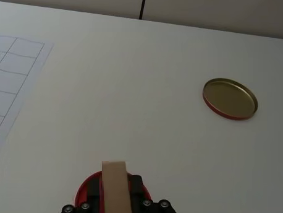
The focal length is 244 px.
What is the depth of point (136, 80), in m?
0.306
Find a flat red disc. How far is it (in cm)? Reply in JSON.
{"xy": [80, 189], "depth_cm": 21.1}
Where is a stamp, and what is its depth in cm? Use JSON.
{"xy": [113, 177], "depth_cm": 17.0}
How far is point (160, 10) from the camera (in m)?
0.383
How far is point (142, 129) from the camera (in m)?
0.263
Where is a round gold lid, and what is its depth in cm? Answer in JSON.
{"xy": [230, 98], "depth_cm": 30.2}
